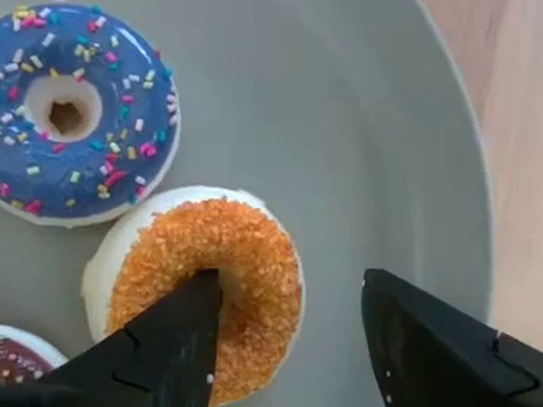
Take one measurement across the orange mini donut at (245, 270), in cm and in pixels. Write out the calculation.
Real size ≈ 4.4 cm
Opposite edges: (111, 229), (294, 339)
Apparent size = √((294 - 111)² + (339 - 229)²) = 214 px
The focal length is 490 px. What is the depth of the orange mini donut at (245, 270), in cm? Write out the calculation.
Distance from the camera = focal length · real size / apparent size = 490 · 4.4 / 214 = 10.1 cm
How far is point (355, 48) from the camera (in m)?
0.130
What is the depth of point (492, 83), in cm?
15.0
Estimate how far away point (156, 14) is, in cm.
12.3
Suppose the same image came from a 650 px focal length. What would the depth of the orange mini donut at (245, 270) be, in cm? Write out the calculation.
Distance from the camera = focal length · real size / apparent size = 650 · 4.4 / 214 = 13.4 cm
